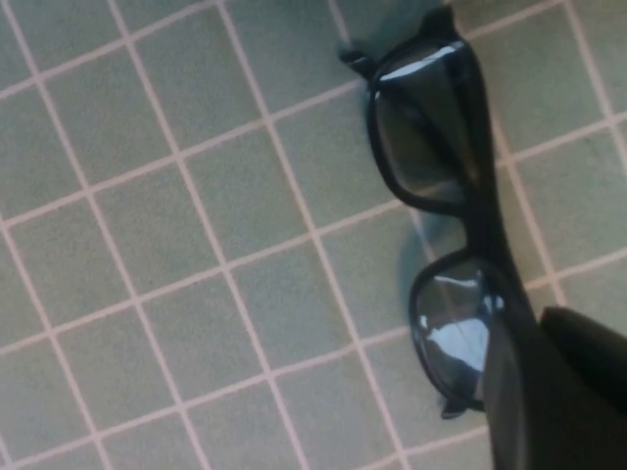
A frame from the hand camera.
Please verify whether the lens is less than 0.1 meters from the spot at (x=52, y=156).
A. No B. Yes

A.

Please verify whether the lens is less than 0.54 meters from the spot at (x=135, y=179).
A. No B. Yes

B.

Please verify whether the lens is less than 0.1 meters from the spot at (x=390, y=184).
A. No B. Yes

A.

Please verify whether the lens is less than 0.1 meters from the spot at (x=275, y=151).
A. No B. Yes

A.

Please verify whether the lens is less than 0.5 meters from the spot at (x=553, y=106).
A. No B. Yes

B.

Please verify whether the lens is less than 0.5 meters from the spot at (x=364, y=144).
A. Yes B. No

A.

